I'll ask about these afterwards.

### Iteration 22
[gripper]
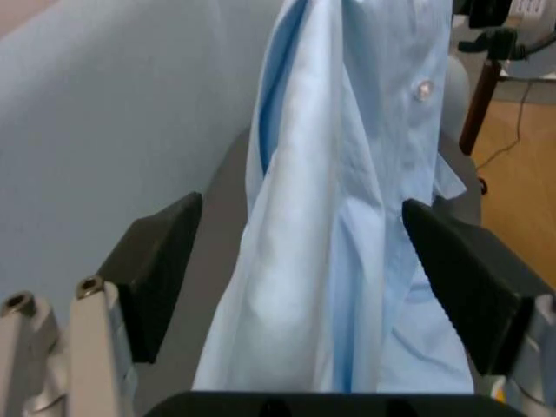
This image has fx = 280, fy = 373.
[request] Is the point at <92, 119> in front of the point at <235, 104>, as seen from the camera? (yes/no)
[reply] Yes
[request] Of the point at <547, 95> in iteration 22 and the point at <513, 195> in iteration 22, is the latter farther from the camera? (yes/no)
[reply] No

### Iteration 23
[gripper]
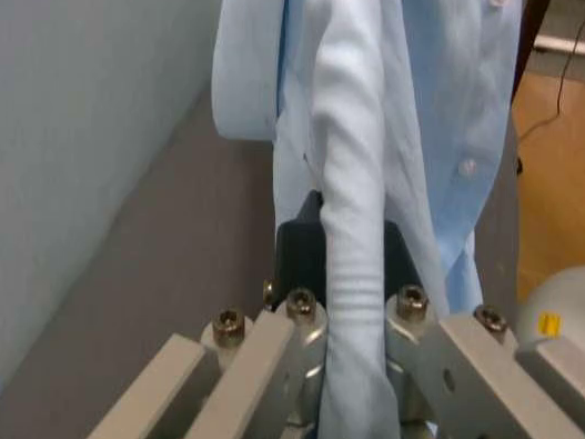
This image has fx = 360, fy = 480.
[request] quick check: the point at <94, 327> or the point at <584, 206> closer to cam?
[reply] The point at <94, 327>
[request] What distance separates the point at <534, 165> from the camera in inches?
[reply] 44.0 in
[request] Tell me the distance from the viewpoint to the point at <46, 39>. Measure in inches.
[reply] 18.3 in

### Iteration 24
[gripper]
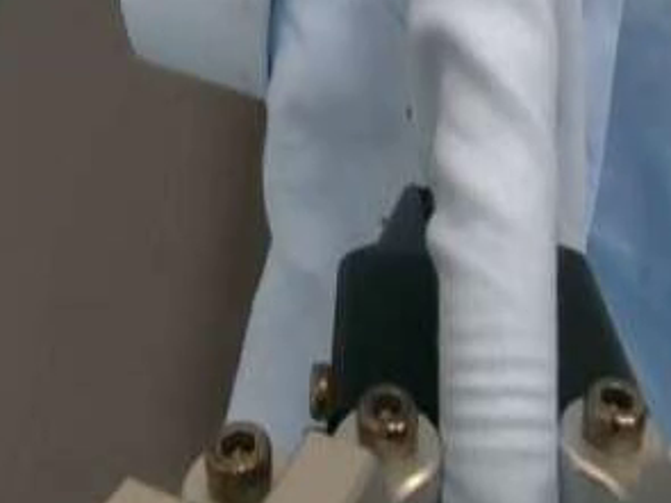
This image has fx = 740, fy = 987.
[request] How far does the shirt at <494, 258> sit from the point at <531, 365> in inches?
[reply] 0.5 in
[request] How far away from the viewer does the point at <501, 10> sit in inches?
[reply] 4.1 in
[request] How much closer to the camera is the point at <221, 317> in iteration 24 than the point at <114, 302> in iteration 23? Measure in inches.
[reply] 3.0 in
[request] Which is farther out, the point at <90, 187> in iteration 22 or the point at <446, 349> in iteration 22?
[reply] The point at <90, 187> in iteration 22
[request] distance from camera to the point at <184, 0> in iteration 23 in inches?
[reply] 27.1 in
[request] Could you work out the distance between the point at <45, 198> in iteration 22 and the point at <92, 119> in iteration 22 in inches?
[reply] 4.7 in
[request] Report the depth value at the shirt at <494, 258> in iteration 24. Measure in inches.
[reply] 4.0 in
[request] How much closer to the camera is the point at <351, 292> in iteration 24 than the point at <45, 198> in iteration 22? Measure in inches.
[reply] 11.8 in
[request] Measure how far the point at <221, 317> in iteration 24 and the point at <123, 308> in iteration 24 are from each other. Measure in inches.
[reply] 2.4 in
